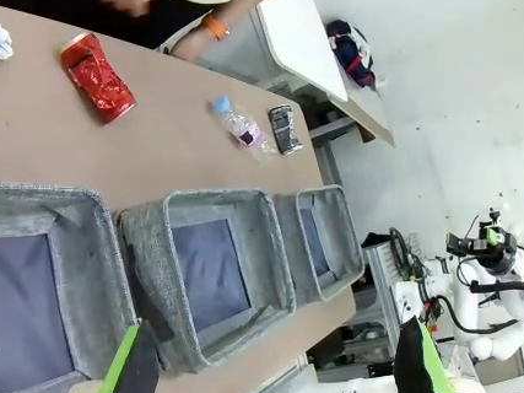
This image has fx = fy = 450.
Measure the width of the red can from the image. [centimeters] 5.4 centimetres.
